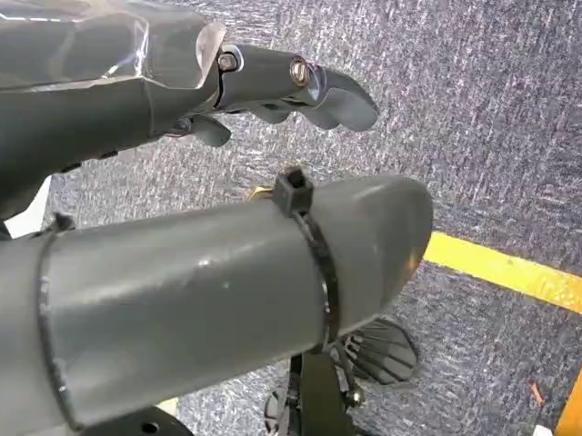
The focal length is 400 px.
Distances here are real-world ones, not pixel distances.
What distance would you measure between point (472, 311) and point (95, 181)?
0.836 metres

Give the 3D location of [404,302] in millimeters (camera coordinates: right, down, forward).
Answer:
(162, 121, 577)

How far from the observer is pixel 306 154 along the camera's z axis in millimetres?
654

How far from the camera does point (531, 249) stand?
506mm

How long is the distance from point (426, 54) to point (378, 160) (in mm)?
159

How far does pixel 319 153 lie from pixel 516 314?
1.163 feet

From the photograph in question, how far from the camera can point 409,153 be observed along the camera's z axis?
57.5 cm

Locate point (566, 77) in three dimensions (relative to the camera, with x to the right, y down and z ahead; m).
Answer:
(0.329, -0.168, 0.487)

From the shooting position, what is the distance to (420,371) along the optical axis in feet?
1.859

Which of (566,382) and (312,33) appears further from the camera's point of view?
(312,33)

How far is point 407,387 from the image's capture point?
57.5cm

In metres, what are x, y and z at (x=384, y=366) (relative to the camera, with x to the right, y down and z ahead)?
(0.134, 0.214, 0.574)

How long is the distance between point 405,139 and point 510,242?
0.195 m

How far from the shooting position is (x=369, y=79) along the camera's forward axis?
0.600 meters

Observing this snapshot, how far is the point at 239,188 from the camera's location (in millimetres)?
719

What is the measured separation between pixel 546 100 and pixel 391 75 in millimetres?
198

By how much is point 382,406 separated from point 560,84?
493 mm

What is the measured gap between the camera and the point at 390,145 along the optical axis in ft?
1.927

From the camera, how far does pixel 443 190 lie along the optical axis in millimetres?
553

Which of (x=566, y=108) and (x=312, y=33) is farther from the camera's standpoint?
(x=312, y=33)
